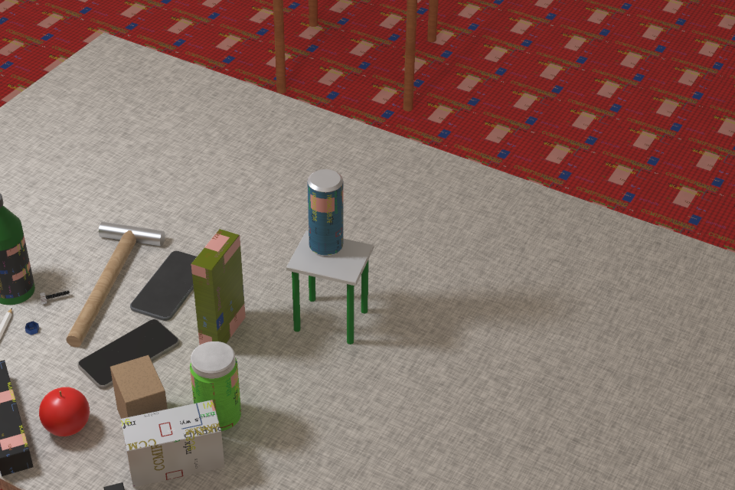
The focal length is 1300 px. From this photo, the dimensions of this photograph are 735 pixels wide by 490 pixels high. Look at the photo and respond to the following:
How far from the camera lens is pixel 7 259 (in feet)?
6.709

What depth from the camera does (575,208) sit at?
231.1cm

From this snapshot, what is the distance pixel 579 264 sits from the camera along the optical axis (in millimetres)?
2199

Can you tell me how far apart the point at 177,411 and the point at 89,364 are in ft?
0.770

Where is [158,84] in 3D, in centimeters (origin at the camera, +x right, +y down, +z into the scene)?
(-41.8, -32.0, 258.9)

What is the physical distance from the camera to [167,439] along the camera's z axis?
5.893 ft

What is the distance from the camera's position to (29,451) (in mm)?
1833

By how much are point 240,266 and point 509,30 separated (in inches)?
90.06

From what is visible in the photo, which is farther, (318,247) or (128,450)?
(318,247)

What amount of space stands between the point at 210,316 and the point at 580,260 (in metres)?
0.647

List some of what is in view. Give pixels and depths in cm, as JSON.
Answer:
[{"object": "box", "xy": [173, 442], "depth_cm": 179.6}, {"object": "nut", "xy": [31, 325], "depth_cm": 206.6}]

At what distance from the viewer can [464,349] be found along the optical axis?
2044mm

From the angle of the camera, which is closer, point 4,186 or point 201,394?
point 201,394

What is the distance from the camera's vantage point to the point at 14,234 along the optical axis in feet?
6.655

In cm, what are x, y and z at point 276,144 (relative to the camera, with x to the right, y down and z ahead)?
(-17.1, -19.0, 244.4)

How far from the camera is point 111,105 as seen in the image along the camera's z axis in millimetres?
2533

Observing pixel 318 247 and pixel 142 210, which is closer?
pixel 318 247

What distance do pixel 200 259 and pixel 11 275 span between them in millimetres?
348
